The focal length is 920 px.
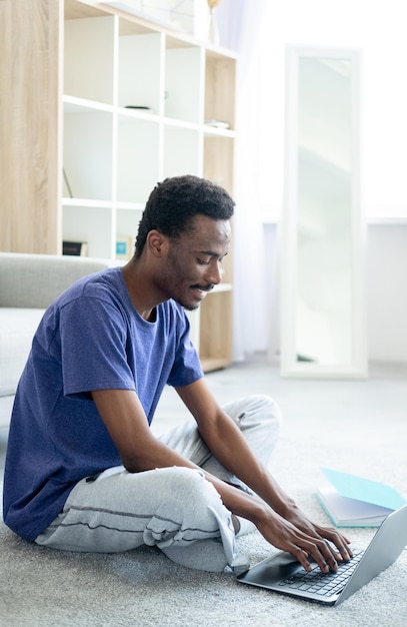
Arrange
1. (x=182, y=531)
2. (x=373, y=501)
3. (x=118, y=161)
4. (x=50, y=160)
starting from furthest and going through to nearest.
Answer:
(x=118, y=161), (x=50, y=160), (x=373, y=501), (x=182, y=531)

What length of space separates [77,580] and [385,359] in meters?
3.27

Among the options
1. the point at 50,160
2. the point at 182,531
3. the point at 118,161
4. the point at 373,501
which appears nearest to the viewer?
the point at 182,531

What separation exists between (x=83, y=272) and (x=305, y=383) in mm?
1520

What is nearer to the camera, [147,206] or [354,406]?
[147,206]

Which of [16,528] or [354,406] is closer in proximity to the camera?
[16,528]

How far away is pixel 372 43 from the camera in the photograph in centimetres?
453

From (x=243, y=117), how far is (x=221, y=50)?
0.47 meters

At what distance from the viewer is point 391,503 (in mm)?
2029

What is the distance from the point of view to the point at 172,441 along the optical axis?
2000 millimetres

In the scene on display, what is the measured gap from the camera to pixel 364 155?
166 inches

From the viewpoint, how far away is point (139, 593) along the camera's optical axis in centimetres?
161

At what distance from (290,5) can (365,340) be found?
68.7 inches

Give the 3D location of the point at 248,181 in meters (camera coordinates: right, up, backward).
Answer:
(0.22, 0.65, -4.53)

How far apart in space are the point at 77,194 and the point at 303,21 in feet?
5.48

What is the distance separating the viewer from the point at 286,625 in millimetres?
1478

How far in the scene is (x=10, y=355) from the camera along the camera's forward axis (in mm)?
2473

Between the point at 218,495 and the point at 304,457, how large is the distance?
1105 millimetres

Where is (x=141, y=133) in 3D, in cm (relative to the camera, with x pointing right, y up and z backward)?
(-27, 77, -397)

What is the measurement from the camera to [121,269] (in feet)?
5.86

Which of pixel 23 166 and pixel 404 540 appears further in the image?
pixel 23 166

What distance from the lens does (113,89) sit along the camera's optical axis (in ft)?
11.8

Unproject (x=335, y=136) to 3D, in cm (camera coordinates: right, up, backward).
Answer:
(60, 81, -420)
